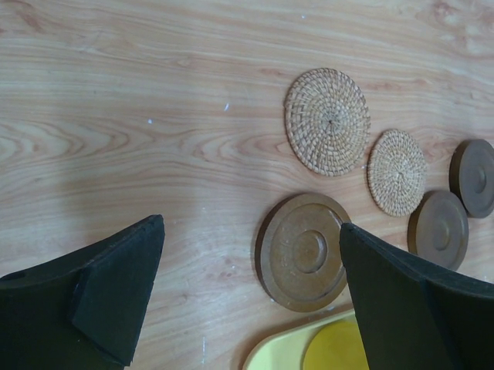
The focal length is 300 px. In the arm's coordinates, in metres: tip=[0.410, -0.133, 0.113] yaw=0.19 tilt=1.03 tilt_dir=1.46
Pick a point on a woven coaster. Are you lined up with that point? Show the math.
Woven coaster: pixel (326, 111)
Going straight down, the gripper lands at: (195, 219)
Gap right in the picture ≈ 0.125 m
Gap up in the picture ≈ 0.107 m
Picture right, in the arm's axes = (cos(yaw), sin(yaw)) = (cos(0.19), sin(0.19)) = (0.982, 0.189)
Picture up, in the arm's axes = (-sin(yaw), cos(yaw)) = (-0.189, 0.982)
Move = gap right × picture right + gap up × picture up = 0.125 × (0.982, 0.189) + 0.107 × (-0.189, 0.982) = (0.103, 0.129) m
Target = tip + move = (0.410, -0.133) + (0.103, 0.129) = (0.513, -0.004) m
Length of the move = √(0.103² + 0.129²) = 0.165 m
Lined up (within 0.02 m)? 0.165 ≥ 0.02, so no
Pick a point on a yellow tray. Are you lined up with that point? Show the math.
Yellow tray: pixel (282, 351)
Going straight down, the gripper lands at: (195, 219)
Gap right in the picture ≈ 0.085 m
Gap up in the picture ≈ -0.117 m
Picture right, in the arm's axes = (cos(yaw), sin(yaw)) = (cos(0.19), sin(0.19)) = (0.982, 0.189)
Picture up, in the arm's axes = (-sin(yaw), cos(yaw)) = (-0.189, 0.982)
Move = gap right × picture right + gap up × picture up = 0.085 × (0.982, 0.189) + (-0.117) × (-0.189, 0.982) = (0.106, -0.099) m
Target = tip + move = (0.410, -0.133) + (0.106, -0.099) = (0.516, -0.232) m
Length of the move = √(0.106² + (-0.099)²) = 0.145 m
Lined up (within 0.02 m)? 0.145 ≥ 0.02, so no
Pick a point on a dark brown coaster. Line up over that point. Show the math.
Dark brown coaster: pixel (301, 270)
Going straight down, the gripper lands at: (195, 219)
Gap right in the picture ≈ 0.102 m
Gap up in the picture ≈ -0.045 m
Picture right, in the arm's axes = (cos(yaw), sin(yaw)) = (cos(0.19), sin(0.19)) = (0.982, 0.189)
Picture up, in the arm's axes = (-sin(yaw), cos(yaw)) = (-0.189, 0.982)
Move = gap right × picture right + gap up × picture up = 0.102 × (0.982, 0.189) + (-0.045) × (-0.189, 0.982) = (0.109, -0.025) m
Target = tip + move = (0.410, -0.133) + (0.109, -0.025) = (0.519, -0.158) m
Length of the move = √(0.109² + (-0.025)²) = 0.112 m
Lined up before moving (within 0.02 m)? 0.112 ≥ 0.02, so no
